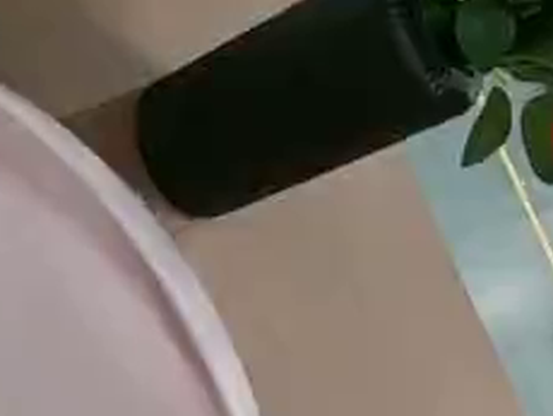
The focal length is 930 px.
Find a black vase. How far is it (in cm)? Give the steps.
Location: (304, 90)
Endpoints: (253, 27), (331, 168)
Apparent size = sqrt((331 - 253)^2 + (168 - 27)^2) = 161 px
Real size: about 9.1 cm
Distance from the camera = focal length * real size / apparent size = 930 * 9.1 / 161 = 52.6 cm
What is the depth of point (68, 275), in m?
0.168
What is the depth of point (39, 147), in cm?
15.1
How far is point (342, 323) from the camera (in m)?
0.676
